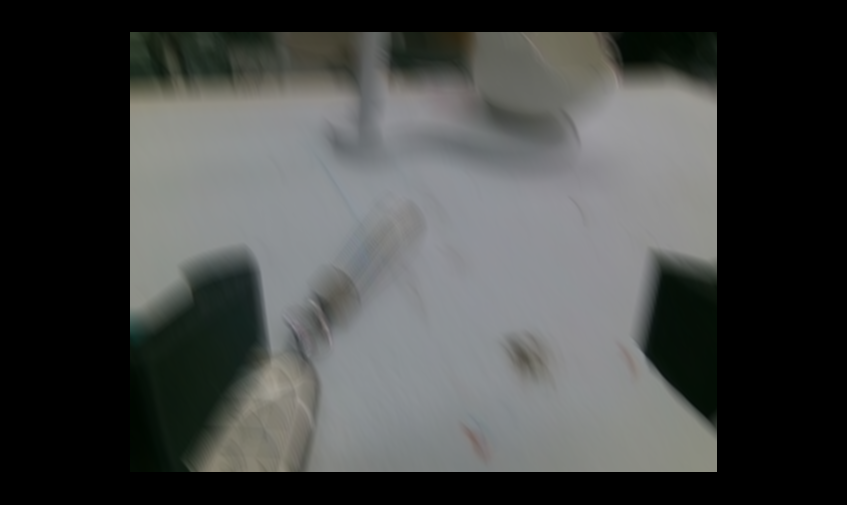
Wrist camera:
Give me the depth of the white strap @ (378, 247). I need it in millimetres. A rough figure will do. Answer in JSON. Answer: {"result_mm": 217}
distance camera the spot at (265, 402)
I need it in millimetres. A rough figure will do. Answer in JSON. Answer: {"result_mm": 146}
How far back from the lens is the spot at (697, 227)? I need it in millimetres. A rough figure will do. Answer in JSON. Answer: {"result_mm": 323}
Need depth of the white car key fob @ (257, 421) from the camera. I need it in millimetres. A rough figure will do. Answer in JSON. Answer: {"result_mm": 141}
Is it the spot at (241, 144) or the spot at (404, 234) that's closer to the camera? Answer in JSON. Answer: {"result": "spot at (404, 234)"}
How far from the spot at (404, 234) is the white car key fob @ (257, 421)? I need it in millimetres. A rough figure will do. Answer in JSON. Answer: {"result_mm": 126}
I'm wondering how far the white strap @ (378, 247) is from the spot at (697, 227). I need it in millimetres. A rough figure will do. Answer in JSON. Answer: {"result_mm": 267}
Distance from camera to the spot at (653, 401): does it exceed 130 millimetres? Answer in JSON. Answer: {"result": true}
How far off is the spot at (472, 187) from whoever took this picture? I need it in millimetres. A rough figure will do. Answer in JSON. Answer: {"result_mm": 312}
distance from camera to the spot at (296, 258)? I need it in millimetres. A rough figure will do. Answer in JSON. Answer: {"result_mm": 224}
